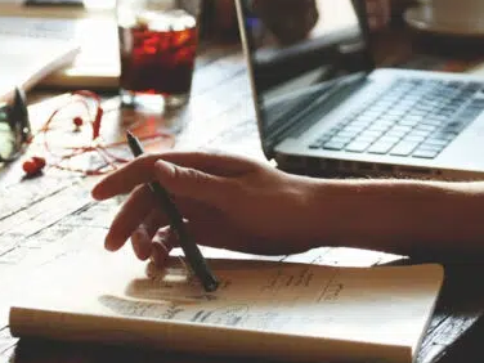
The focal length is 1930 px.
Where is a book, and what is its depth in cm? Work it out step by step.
Pixel: (237, 309)
Edges: (13, 301), (430, 317)
Size in the image = sqrt((430 - 13)^2 + (317 - 301)^2) = 417 px
True size: about 24.3 cm
Depth = focal length * true size / size in the image = 1930 * 24.3 / 417 = 112.5 cm
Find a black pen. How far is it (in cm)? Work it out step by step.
Pixel: (178, 227)
Edges: (126, 131), (213, 290)
Size in the image = sqrt((213 - 126)^2 + (290 - 131)^2) = 181 px
True size: about 11.0 cm
Depth = focal length * true size / size in the image = 1930 * 11.0 / 181 = 117.3 cm
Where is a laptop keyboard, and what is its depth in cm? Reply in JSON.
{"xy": [411, 119], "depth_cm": 150.8}
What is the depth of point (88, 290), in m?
1.15
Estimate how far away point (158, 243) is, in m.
1.19
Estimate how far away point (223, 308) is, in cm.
113.1
